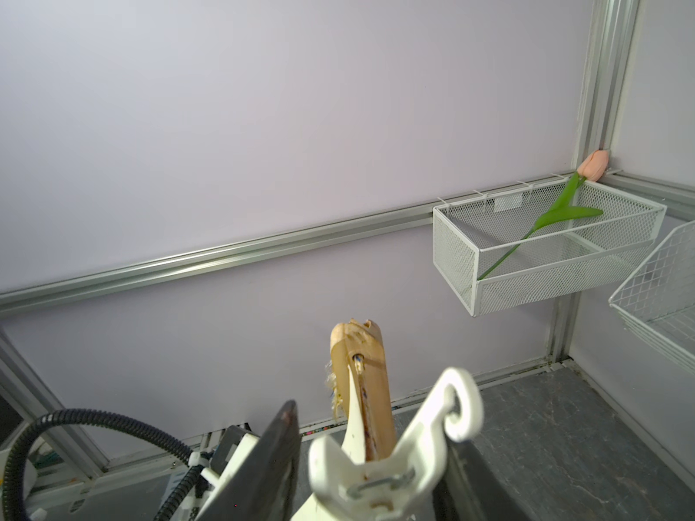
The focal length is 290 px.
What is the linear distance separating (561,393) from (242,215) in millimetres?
673

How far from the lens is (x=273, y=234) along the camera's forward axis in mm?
482

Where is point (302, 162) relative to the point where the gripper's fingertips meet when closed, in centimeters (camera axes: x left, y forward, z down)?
(7.3, 34.9, -18.9)

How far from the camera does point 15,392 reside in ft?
1.692

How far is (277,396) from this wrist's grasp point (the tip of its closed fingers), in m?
0.575

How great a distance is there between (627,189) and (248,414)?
77.3cm

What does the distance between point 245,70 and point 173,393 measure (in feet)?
1.804

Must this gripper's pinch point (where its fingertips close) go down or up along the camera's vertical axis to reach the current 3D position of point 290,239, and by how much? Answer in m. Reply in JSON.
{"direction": "up", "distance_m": 0.081}

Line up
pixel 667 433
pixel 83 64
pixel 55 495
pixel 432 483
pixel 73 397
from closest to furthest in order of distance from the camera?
pixel 432 483
pixel 83 64
pixel 667 433
pixel 73 397
pixel 55 495

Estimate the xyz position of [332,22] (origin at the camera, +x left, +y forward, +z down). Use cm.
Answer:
(1.9, 38.4, -29.6)

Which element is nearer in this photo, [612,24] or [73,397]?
[612,24]

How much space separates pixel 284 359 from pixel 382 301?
0.218 metres

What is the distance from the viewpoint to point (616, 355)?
523mm

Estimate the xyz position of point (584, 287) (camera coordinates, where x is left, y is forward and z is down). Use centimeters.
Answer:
(-33.4, 39.7, 3.6)

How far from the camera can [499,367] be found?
645 mm

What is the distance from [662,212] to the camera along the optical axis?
359 millimetres

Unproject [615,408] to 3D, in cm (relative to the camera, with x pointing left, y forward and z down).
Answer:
(-49.6, 52.2, 25.6)

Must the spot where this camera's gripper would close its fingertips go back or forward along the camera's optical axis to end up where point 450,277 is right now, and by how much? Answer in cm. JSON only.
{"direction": "forward", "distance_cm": 35.4}

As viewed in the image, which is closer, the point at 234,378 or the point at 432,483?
the point at 432,483

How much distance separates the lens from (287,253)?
0.468m

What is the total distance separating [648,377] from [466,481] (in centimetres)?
64.3

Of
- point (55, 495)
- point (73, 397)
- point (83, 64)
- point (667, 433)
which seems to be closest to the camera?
point (83, 64)

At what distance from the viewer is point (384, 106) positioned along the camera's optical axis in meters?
0.428

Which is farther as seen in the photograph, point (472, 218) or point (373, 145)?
point (472, 218)

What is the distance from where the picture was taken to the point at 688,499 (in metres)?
0.402

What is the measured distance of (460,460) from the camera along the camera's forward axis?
6.9cm

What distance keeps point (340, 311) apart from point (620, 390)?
0.541m
